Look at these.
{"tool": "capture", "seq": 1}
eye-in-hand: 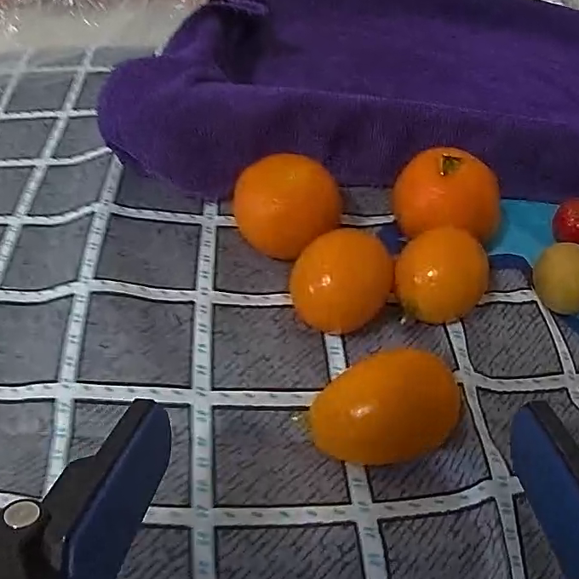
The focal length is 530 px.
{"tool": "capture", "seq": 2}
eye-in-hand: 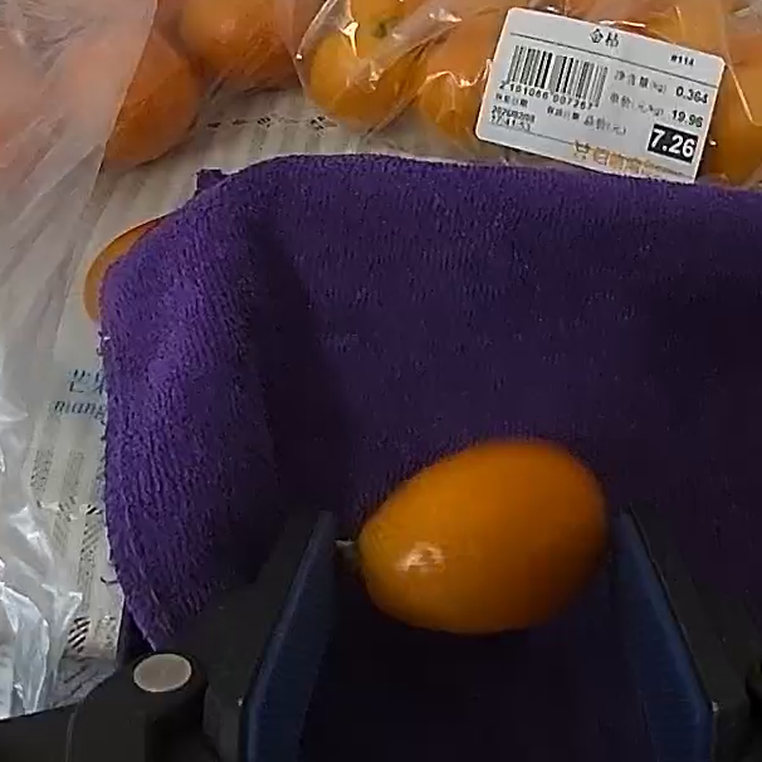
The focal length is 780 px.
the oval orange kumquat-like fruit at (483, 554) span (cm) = 3.8
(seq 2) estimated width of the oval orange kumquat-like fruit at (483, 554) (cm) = 2.7
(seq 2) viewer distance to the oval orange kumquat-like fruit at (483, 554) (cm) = 10.3
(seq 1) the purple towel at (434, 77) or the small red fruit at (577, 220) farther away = purple towel
